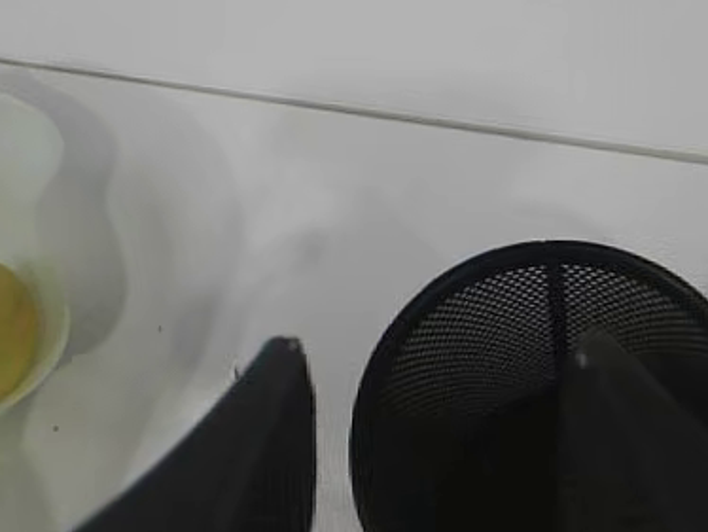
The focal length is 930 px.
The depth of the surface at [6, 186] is 338 mm.
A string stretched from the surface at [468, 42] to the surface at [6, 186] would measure 176 mm.
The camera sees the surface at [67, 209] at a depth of 364 mm.
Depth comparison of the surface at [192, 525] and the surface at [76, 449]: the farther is the surface at [76, 449].
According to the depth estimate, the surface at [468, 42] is 354 mm from the camera.
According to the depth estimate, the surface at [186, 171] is 360 mm from the camera.
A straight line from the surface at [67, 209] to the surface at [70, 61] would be 75 mm long.
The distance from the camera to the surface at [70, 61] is 400 mm.
